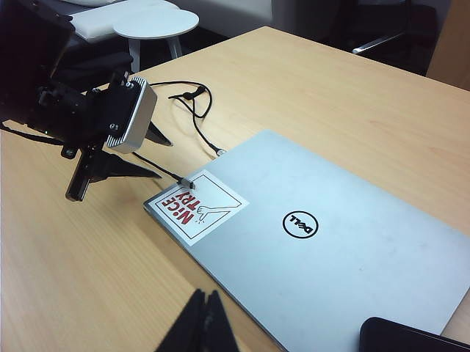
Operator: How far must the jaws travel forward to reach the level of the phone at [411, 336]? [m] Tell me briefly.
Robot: The phone at [411, 336]: 0.106 m.
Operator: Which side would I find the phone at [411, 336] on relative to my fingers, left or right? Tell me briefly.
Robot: From what I can see, right.
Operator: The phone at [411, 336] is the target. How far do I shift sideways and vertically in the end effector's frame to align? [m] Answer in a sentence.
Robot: Shift 0.148 m to the right and 0.175 m down.
